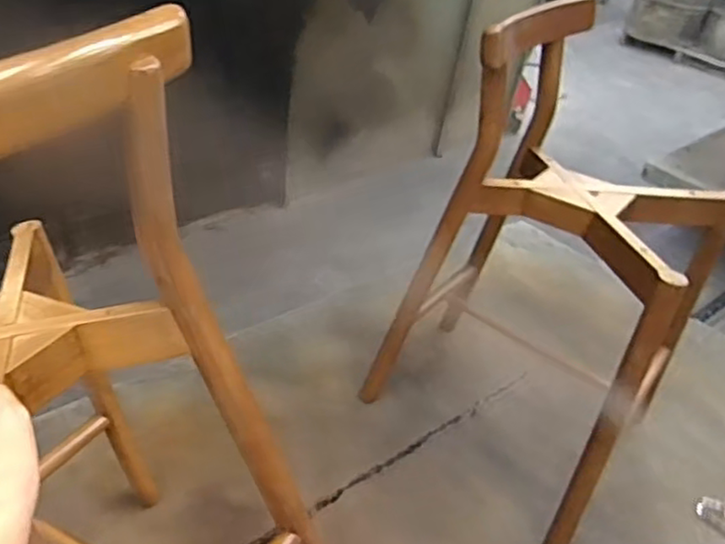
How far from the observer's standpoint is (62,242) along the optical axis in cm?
243.4

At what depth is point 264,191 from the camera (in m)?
2.865

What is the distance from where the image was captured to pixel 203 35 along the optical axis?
233.0cm

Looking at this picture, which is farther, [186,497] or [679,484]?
[679,484]

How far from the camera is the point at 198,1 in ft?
7.260

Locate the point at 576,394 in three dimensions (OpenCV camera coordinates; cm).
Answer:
(48.5, 28.1, 158.0)

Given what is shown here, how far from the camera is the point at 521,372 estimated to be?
164.6 centimetres

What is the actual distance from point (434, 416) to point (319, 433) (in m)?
0.284

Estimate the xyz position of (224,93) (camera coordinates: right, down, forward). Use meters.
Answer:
(-0.536, -0.695, 2.524)

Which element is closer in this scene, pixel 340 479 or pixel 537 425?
pixel 340 479

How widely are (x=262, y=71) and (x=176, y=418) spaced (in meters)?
1.614

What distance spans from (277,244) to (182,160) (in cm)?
59.3

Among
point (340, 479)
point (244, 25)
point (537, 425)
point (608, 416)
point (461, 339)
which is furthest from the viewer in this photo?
point (244, 25)

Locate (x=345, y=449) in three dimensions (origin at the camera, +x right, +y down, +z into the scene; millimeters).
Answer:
(-38, 373, 1403)

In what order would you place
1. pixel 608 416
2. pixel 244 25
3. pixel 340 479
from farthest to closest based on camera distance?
1. pixel 244 25
2. pixel 340 479
3. pixel 608 416

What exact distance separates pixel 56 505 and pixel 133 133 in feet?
3.032

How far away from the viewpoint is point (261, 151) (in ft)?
9.084

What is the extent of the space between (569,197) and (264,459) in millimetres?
729

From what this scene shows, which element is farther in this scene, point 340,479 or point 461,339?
point 461,339

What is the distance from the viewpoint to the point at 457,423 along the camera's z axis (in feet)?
5.006

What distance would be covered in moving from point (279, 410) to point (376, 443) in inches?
8.75

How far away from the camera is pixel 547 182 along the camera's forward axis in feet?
4.080

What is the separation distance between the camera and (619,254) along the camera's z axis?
1.108 m
